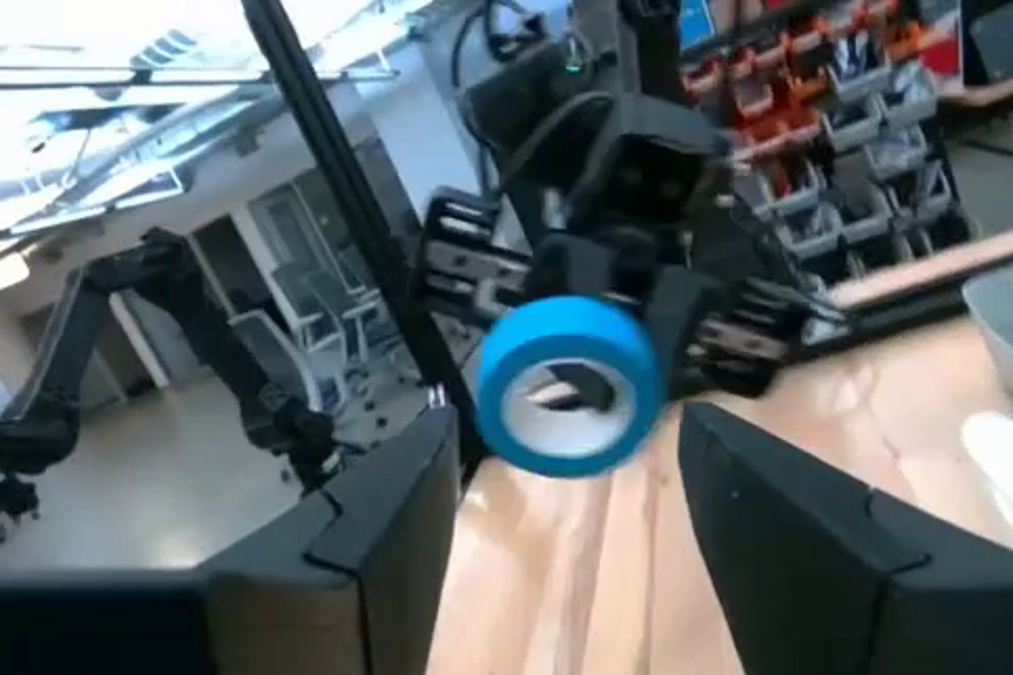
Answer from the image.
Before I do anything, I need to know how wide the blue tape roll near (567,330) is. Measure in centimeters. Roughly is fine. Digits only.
6
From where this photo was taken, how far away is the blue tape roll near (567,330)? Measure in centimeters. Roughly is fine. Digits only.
22
